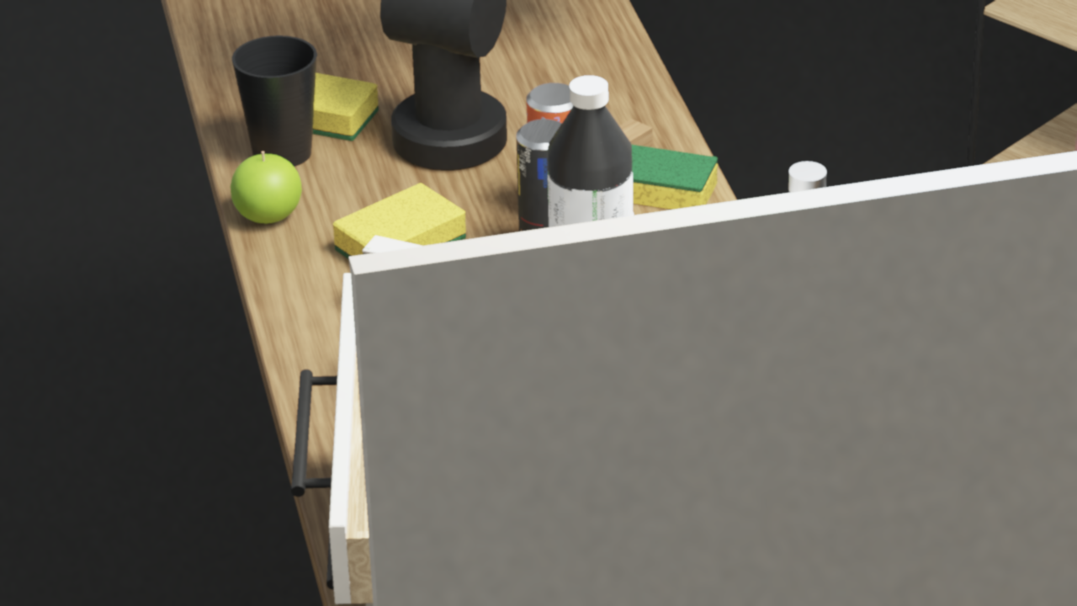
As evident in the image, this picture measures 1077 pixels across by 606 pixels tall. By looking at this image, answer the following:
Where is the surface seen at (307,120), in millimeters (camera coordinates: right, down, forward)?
(-233, -184, 3016)

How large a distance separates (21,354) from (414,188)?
50.88 inches

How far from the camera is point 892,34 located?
475.3cm

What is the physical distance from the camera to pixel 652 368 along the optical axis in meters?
1.947

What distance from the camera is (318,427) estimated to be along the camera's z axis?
266.9 centimetres

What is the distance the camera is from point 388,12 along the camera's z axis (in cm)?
295.7

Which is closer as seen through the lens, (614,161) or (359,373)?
(359,373)

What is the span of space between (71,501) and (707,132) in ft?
4.003

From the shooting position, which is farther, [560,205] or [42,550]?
[42,550]

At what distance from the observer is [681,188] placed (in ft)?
9.629

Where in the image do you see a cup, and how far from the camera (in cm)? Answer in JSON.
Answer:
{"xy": [278, 95], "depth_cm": 297.4}

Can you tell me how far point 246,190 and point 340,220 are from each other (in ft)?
0.327

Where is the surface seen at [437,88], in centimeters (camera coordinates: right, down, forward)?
(-10.2, -21.5, 299.6)

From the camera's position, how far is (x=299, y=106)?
2994mm

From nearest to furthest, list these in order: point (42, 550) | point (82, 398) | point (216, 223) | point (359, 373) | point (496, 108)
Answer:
point (359, 373), point (496, 108), point (42, 550), point (82, 398), point (216, 223)

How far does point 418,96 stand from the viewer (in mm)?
3018

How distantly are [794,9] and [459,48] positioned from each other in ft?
6.410

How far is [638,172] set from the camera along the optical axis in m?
2.955
